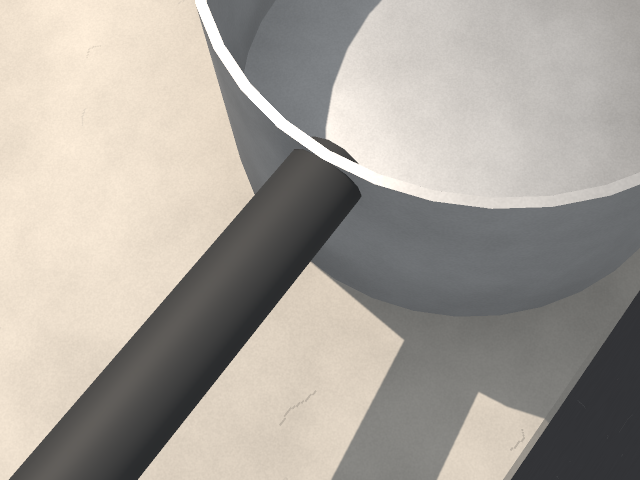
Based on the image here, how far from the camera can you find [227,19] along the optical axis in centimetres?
33.9

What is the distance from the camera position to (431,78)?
373 mm

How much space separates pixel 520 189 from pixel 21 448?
18.7 cm

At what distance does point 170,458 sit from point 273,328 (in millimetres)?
54

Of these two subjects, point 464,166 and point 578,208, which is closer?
point 578,208

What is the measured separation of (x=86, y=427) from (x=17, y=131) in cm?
18.3

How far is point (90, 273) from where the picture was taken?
1.156 feet

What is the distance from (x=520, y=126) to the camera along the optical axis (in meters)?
0.364

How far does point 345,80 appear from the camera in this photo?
0.373 m

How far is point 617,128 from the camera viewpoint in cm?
36.3

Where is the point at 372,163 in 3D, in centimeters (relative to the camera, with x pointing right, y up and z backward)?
(1.8, 2.7, -36.0)

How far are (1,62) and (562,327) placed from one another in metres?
0.226

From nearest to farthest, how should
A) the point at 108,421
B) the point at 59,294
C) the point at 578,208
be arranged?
the point at 108,421
the point at 578,208
the point at 59,294

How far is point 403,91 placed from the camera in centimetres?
37.1

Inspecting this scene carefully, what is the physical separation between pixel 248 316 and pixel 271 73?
0.508 feet

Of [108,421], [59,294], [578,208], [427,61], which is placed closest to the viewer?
[108,421]

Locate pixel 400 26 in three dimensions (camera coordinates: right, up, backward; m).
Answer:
(0.030, 0.079, -0.381)

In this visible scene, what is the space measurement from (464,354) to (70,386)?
0.426 ft

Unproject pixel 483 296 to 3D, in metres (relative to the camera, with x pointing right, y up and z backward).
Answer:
(0.051, -0.018, -0.322)

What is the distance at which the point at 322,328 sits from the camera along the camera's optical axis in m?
0.343

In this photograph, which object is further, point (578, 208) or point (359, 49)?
point (359, 49)

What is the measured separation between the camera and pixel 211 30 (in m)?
0.276
